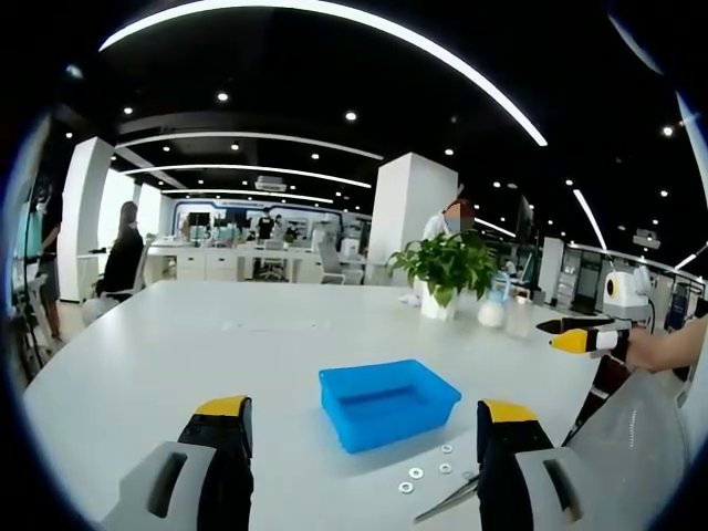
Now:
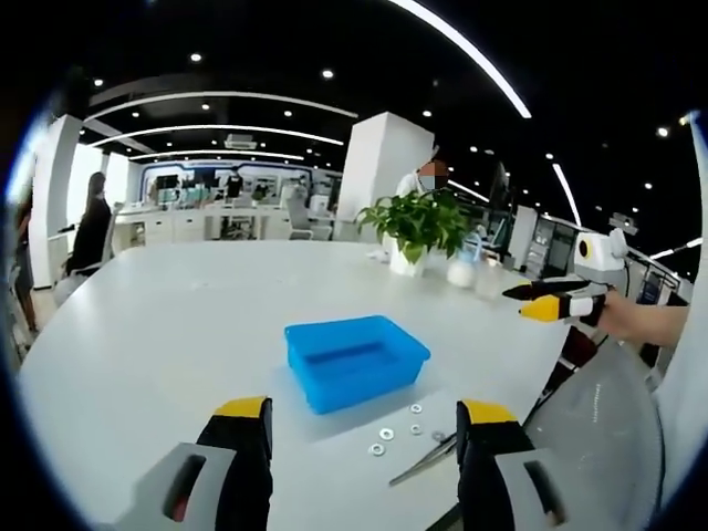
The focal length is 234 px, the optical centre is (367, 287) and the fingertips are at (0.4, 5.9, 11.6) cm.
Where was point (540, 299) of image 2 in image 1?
[569, 331]
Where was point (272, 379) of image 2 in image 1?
[305, 420]
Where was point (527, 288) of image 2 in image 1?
[557, 323]
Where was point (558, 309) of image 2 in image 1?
[585, 342]
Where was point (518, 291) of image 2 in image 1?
[549, 325]
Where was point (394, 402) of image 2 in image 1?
[425, 442]
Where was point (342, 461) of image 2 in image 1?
[371, 497]
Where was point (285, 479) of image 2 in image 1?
[314, 511]
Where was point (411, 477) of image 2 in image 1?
[438, 513]
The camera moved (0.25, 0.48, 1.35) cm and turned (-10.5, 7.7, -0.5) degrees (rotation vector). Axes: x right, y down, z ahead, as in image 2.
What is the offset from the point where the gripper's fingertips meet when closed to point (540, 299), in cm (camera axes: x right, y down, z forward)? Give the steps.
Match in image 1: (569, 331)
Lens distortion: too large to triangulate
Estimated depth ≈ 22.9 cm
Right of the camera ≈ 21.2 cm
Down from the camera ≈ 1.4 cm
From the fingertips = (right, down, depth) − fingertips = (21.2, 1.4, 22.9) − (0.4, 5.9, 11.6) = (20.8, -4.5, 11.3) cm
If I closed now, would that point be between the fingertips? no
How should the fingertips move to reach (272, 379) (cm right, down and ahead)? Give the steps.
Match in image 1: (305, 420)
Lens distortion: too large to triangulate
Estimated depth ≈ 26.9 cm
Right of the camera ≈ -12.2 cm
Down from the camera ≈ 11.9 cm
From the fingertips = (right, down, depth) − fingertips = (-12.2, 11.9, 26.9) − (0.4, 5.9, 11.6) = (-12.6, 6.0, 15.3) cm
If I closed now, would that point be between the fingertips? no
